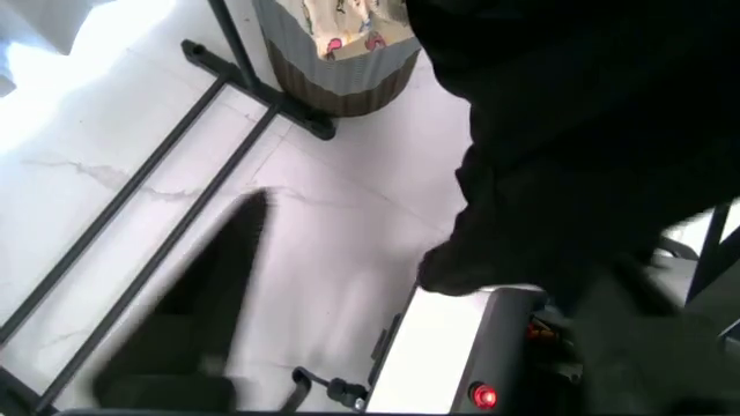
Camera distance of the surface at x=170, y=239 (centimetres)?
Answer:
72.1 cm
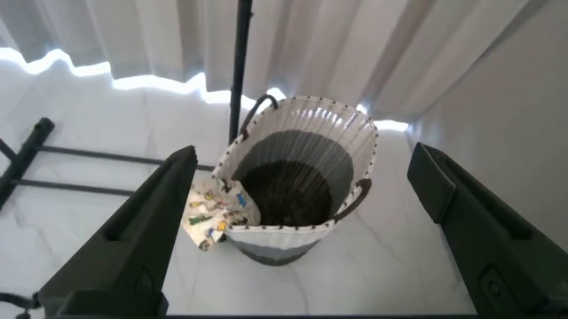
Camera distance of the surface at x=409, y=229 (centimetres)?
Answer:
118.5 cm
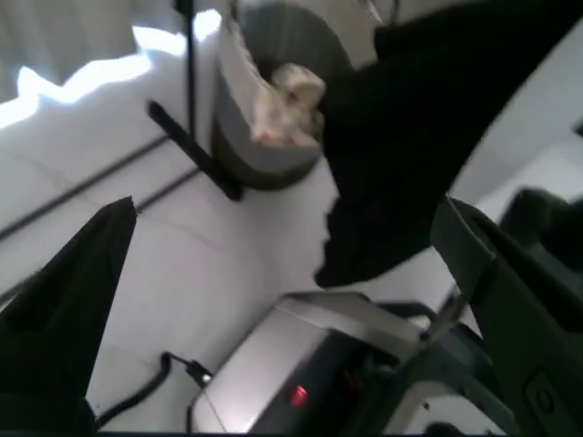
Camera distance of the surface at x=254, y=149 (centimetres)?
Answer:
85.1 cm
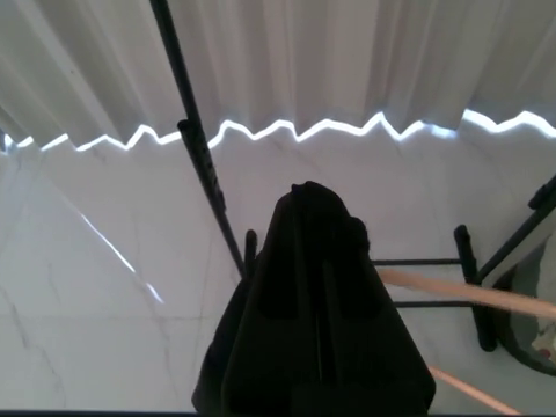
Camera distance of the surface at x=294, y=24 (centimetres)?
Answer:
110.6 cm
